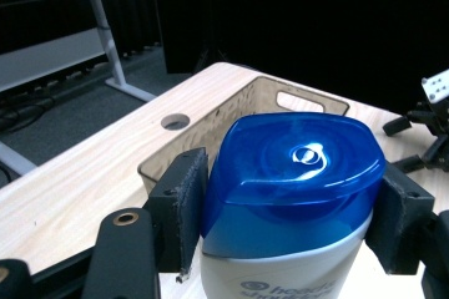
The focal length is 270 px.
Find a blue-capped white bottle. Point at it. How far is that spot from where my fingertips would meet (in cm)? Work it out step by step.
Where the fingertips would meet: pixel (276, 167), depth ≈ 11.4 cm
Blue-capped white bottle: pixel (299, 165), depth ≈ 7.4 cm
Forward = object depth − fingertip depth = 7.4 − 11.4 = -4.0 cm
Right of the fingertips ≈ 0.3 cm
Down from the fingertips ≈ -0.3 cm
Total distance = √(forward² + right² + down²) = √((-4.0)² + 0.3² + (-0.3)²) = 4.0 cm
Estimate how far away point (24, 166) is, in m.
1.20
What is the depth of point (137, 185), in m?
0.36
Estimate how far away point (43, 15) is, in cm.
142.8
